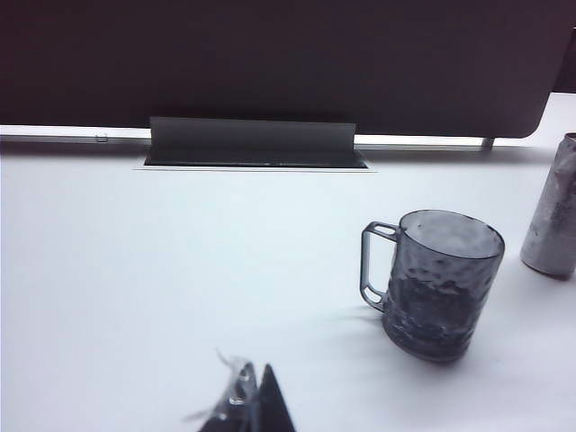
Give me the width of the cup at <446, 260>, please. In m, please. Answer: About 0.101 meters, judging by the image.
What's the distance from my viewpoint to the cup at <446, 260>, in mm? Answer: Approximately 283 millimeters.
